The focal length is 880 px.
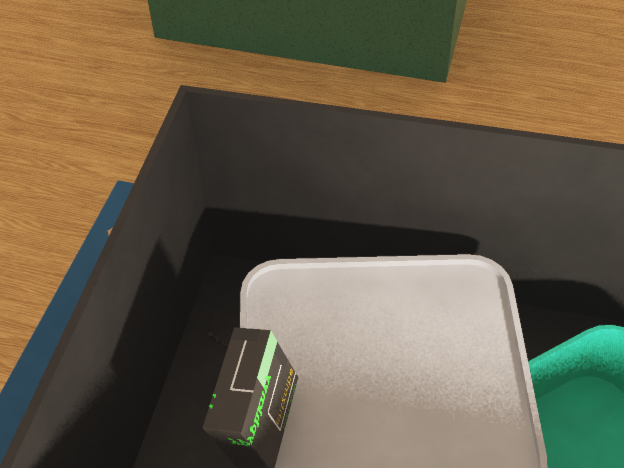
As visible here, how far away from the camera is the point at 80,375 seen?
0.61m

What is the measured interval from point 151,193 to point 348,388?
22.0 centimetres

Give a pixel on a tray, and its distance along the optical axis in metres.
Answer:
(397,385), 0.699 metres

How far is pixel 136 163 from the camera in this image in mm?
1996

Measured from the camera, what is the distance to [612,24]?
7.545 ft

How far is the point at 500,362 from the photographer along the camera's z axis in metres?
0.71

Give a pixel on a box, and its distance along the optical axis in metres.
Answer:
(252, 400), 0.600 metres

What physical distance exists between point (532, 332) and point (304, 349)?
247 mm

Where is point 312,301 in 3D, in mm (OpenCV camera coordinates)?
(0, 58, 748)

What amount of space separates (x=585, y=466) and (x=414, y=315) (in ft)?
0.64

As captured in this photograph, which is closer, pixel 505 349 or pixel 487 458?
pixel 487 458

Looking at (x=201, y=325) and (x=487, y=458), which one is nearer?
(x=487, y=458)

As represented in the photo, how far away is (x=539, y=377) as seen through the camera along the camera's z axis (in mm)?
751

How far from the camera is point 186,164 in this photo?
2.532 feet

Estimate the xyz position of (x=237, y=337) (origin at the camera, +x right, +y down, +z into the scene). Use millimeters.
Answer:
(-54, 75, 631)

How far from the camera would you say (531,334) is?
0.83m

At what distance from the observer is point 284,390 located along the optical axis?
0.66 metres

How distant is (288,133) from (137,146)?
1.34 m
